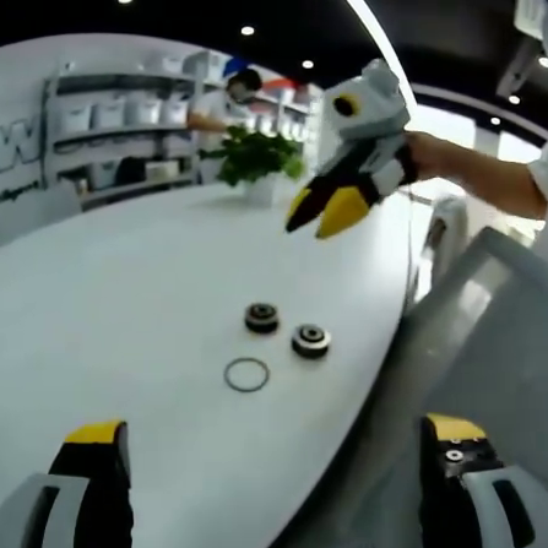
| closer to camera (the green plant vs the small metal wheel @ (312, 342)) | The small metal wheel |
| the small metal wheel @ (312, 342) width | 4.2cm |
